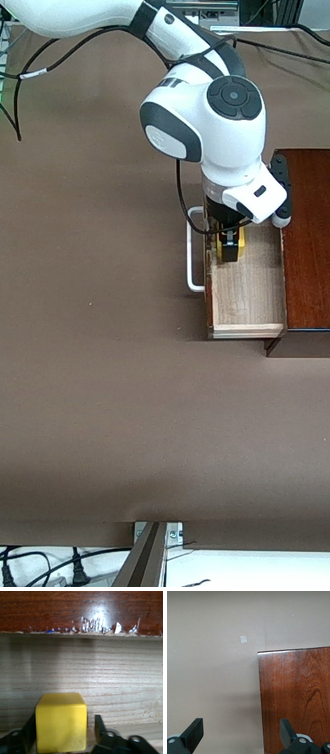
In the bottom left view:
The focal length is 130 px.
Can you estimate how far point (124, 613) is from the yellow block at (61, 721)? [centimetres]
Answer:
The vector from the yellow block at (61, 721) to point (124, 613) has a length of 10.8 cm.
Can you estimate how far point (72, 665) is from point (138, 614)? [centimetres]
Answer:
The vector from point (138, 614) to point (72, 665) has a length of 10.1 cm.
Can you estimate how far point (105, 613) is from point (60, 739)? [centimetres]
Answer:
The vector from point (60, 739) to point (105, 613) has a length of 12.0 cm.
Can you estimate how far point (17, 687) is from point (7, 599)? [centimetres]
Answer:
The vector from point (7, 599) to point (17, 687) has a length of 11.4 cm.
